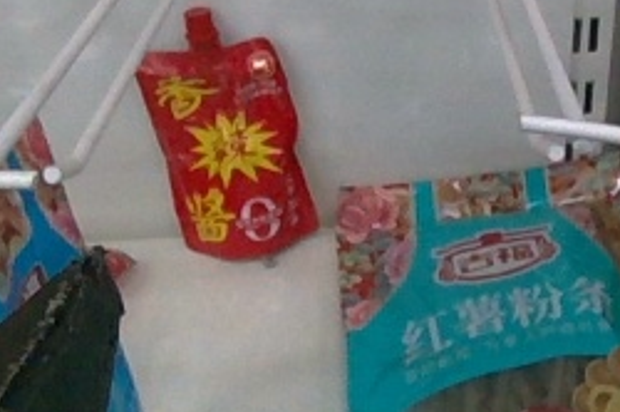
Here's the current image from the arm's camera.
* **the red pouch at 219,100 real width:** 4 in.
